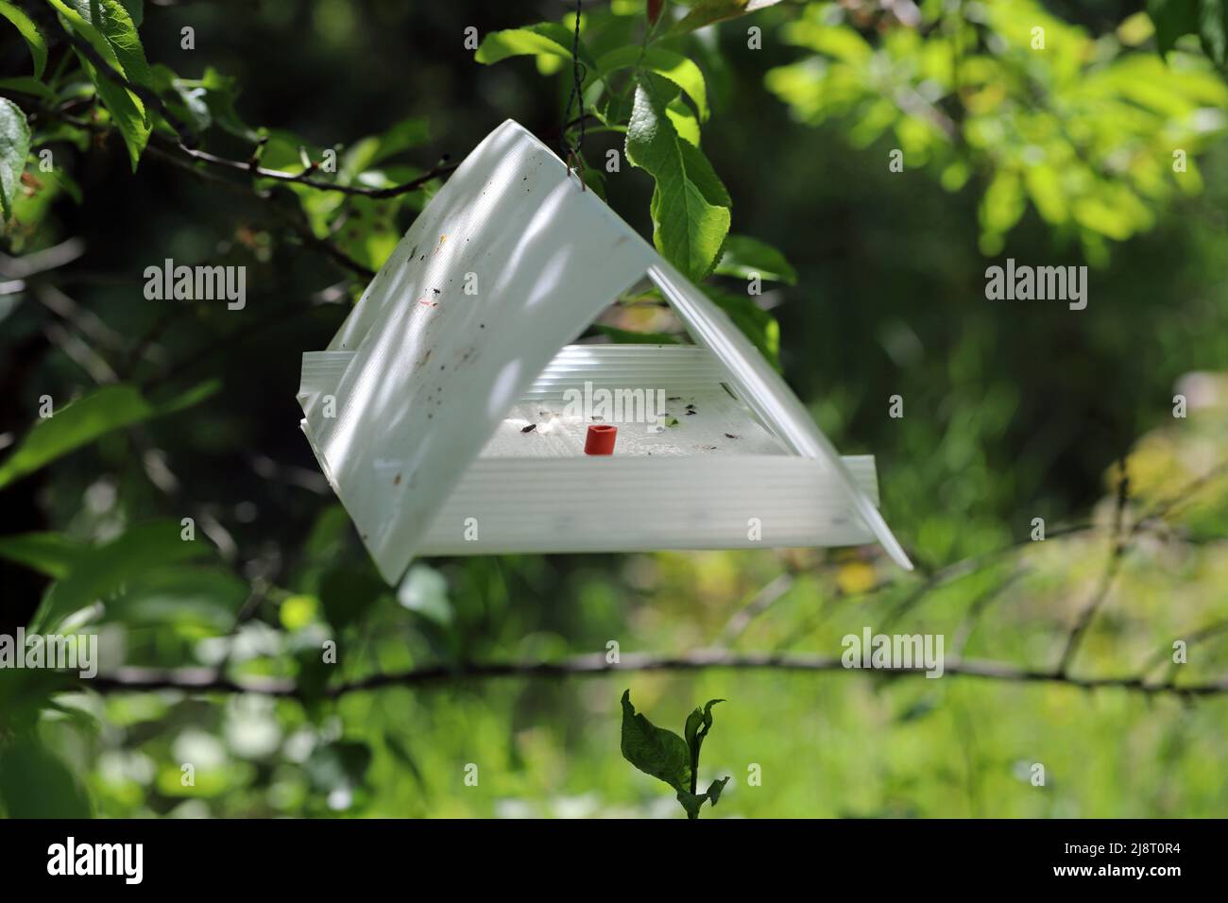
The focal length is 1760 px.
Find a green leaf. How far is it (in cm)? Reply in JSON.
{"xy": [678, 183], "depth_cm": 66.8}
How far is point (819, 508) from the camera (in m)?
0.66
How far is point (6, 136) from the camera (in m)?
0.64
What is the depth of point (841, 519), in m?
0.66
